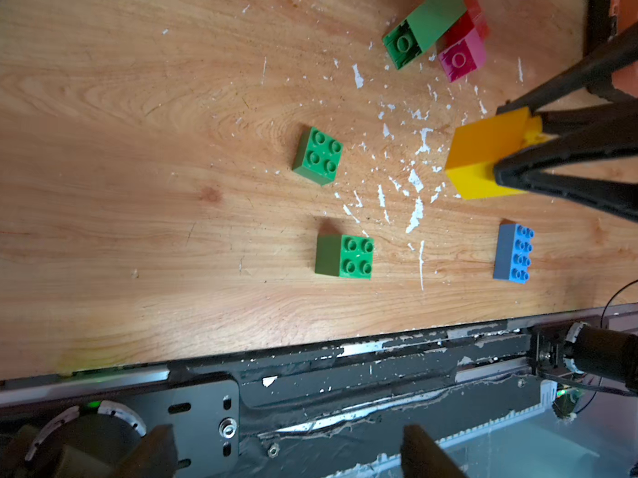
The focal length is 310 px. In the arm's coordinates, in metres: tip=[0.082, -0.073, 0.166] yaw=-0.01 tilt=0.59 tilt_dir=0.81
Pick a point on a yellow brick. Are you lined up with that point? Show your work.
Yellow brick: at (493, 138)
Where the gripper would land: (201, 328)
Offset right in the image: about 0.155 m
Offset up in the image: about 0.119 m
Image right, in the arm's axes = (cos(yaw), sin(yaw)) = (cos(-0.01), sin(-0.01)) = (1.000, -0.010)
Image up, in the arm's axes = (-sin(yaw), cos(yaw)) = (0.010, 1.000)
Move = offset right * image right + offset up * image up = 0.155 * (1.000, -0.010) + 0.119 * (0.010, 1.000) = (0.156, 0.117) m
Target = tip + move = (0.082, -0.073) + (0.156, 0.117) = (0.238, 0.044) m
Distance to move = sqrt(0.156^2 + 0.117^2) = 0.195 m
Lined up (within 0.02 m)? 0.195 >= 0.02, so no
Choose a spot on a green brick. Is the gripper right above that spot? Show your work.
Green brick: at (343, 256)
Where the gripper would land: (201, 328)
Offset right in the image: about 0.101 m
Offset up in the image: about 0.051 m
Image right, in the arm's axes = (cos(yaw), sin(yaw)) = (cos(-0.01), sin(-0.01)) = (1.000, -0.010)
Image up, in the arm's axes = (-sin(yaw), cos(yaw)) = (0.010, 1.000)
Move = offset right * image right + offset up * image up = 0.101 * (1.000, -0.010) + 0.051 * (0.010, 1.000) = (0.102, 0.050) m
Target = tip + move = (0.082, -0.073) + (0.102, 0.050) = (0.184, -0.023) m
Distance to move = sqrt(0.102^2 + 0.050^2) = 0.114 m
Lined up (within 0.02 m)? 0.114 >= 0.02, so no
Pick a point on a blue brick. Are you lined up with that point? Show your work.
Blue brick: at (515, 235)
Where the gripper would land: (201, 328)
Offset right in the image: about 0.351 m
Offset up in the image: about 0.072 m
Image right, in the arm's axes = (cos(yaw), sin(yaw)) = (cos(-0.01), sin(-0.01)) = (1.000, -0.010)
Image up, in the arm's axes = (-sin(yaw), cos(yaw)) = (0.010, 1.000)
Move = offset right * image right + offset up * image up = 0.351 * (1.000, -0.010) + 0.072 * (0.010, 1.000) = (0.352, 0.068) m
Target = tip + move = (0.082, -0.073) + (0.352, 0.068) = (0.434, -0.005) m
Distance to move = sqrt(0.352^2 + 0.068^2) = 0.359 m
Lined up (within 0.02 m)? 0.359 >= 0.02, so no
